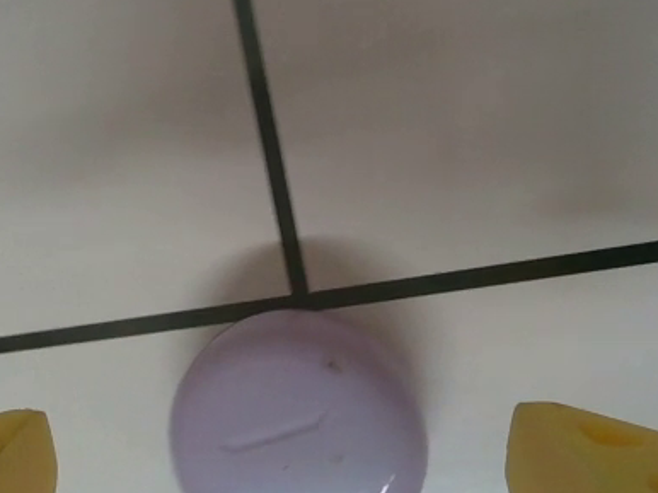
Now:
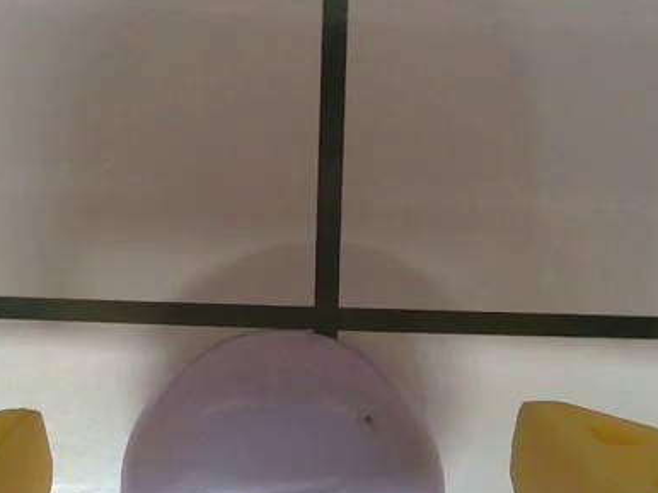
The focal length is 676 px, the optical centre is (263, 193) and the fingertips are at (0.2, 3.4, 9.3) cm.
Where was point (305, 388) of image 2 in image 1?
[276, 350]
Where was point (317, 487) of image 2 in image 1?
[299, 426]
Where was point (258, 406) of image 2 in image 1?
[242, 371]
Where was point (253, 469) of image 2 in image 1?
[248, 421]
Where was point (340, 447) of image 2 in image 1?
[312, 392]
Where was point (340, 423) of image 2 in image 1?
[306, 372]
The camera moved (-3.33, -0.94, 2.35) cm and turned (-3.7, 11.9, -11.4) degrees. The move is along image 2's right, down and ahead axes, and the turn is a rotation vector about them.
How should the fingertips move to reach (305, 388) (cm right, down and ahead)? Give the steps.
Same point in image 1: (276, 350)
Lens distortion: small
With the camera's turn undone = (276, 350) rotated by (3.7, -11.9, 11.4) degrees = (108, 293)
Disparity in x = 108 - 305 = -197 px
Pixels from centre = 108 - 263 = -155 px
Depth = (focal length * move right - pixels from centre * move ahead) / disparity = (676 * (-3.33) - (-155) * 2.35) / (-197) = (-2251.08 - (-364.25)) / (-197) = -1886.83 / (-197) = 9.6 cm
Right of the camera = (x - centre x) * depth / focal length = (305 - 263) * 9.6 / 676 = 0.6 cm
Down from the camera = (y - centre y) * depth / focal length = (388 - 193) * 9.6 / 676 = 2.8 cm
Offset = (right, down, depth) - fingertips = (0.6, 2.8, 9.6) - (0.2, 3.4, 9.3) = (0.4, -0.6, 0.3) cm
Between the fingers? maybe
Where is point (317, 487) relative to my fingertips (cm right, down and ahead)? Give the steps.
Same point in image 1: (299, 426)
Lens distortion: small
With the camera's turn undone = (299, 426) rotated by (3.7, -11.9, 11.4) degrees = (117, 370)
Disparity in x = 117 - 317 = -200 px
Pixels from centre = 117 - 263 = -146 px
Depth = (focal length * move right - pixels from centre * move ahead) / disparity = (676 * (-3.33) - (-146) * 2.35) / (-200) = (-2251.08 - (-343.1)) / (-200) = -1907.98 / (-200) = 9.5 cm
Right of the camera = (x - centre x) * depth / focal length = (317 - 263) * 9.5 / 676 = 0.8 cm
Down from the camera = (y - centre y) * depth / focal length = (487 - 193) * 9.5 / 676 = 4.1 cm
Offset = (right, down, depth) - fingertips = (0.8, 4.1, 9.5) - (0.2, 3.4, 9.3) = (0.6, 0.7, 0.2) cm
Between the fingers? yes
